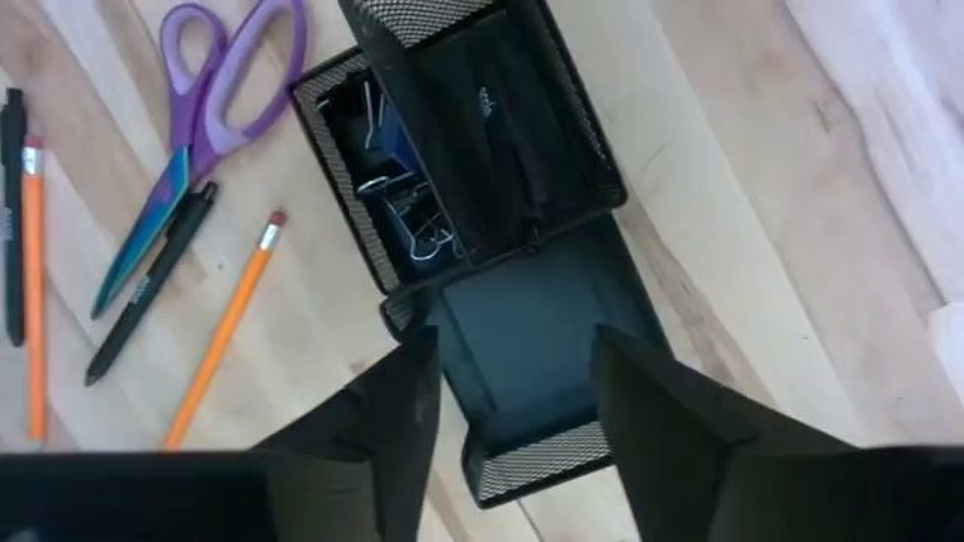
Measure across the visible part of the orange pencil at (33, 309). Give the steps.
True size ≈ 17.7 cm
Edges: (31, 137), (36, 438)
Size in pixels = √((36 - 31)² + (438 - 137)²) = 301 px
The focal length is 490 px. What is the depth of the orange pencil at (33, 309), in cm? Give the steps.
Depth = focal length · true size / size in pixels = 490 · 17.7 / 301 = 28.8 cm
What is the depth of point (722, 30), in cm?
22.1
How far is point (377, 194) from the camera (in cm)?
22.9
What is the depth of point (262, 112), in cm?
25.0
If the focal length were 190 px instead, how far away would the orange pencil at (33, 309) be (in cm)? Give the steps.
Depth = focal length · true size / size in pixels = 190 · 17.7 / 301 = 11.2 cm
